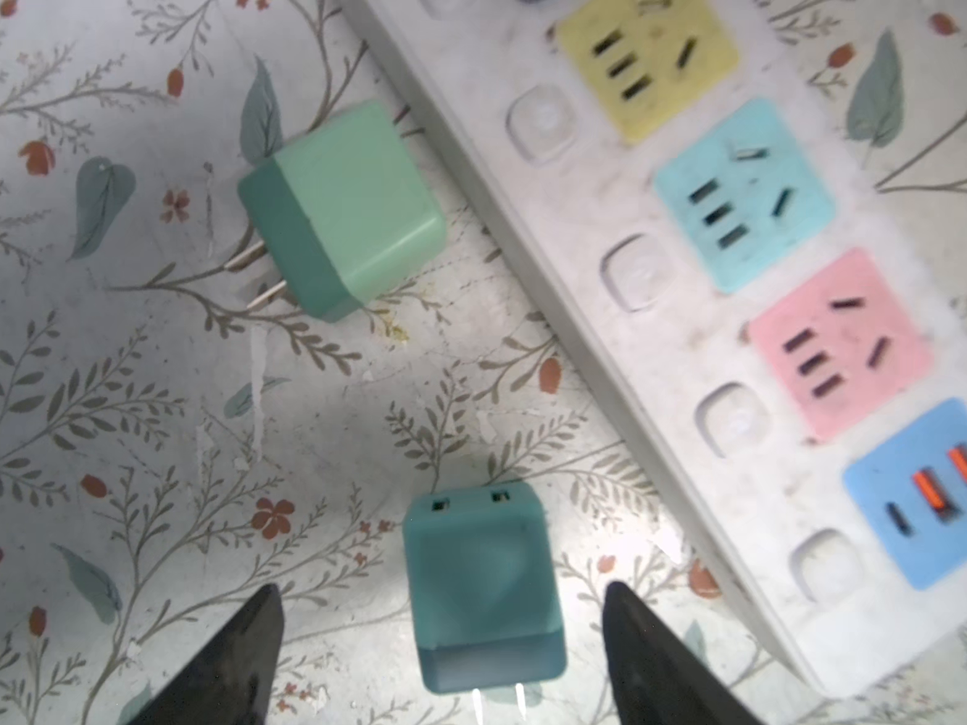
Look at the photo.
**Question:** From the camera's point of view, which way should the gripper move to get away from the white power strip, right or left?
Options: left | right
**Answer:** left

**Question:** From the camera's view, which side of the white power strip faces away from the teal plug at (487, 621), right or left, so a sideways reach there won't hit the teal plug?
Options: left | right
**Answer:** right

